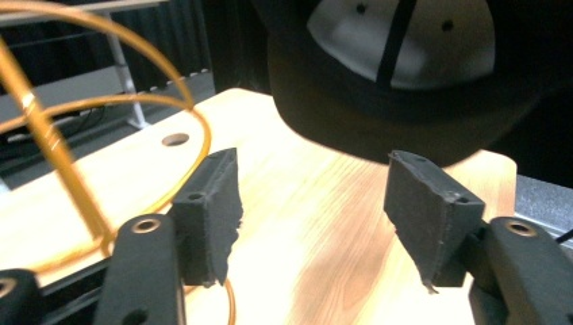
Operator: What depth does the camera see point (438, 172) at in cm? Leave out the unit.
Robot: 8.5
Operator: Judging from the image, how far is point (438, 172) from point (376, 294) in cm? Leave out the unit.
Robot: 23.4
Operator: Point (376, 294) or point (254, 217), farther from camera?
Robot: point (254, 217)
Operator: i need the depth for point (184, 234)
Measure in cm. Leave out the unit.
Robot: 7.2
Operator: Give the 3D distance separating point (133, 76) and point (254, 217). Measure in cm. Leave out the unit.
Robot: 217.0
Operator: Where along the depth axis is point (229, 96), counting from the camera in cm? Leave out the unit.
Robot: 69.2
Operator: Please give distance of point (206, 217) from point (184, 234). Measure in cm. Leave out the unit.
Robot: 0.7
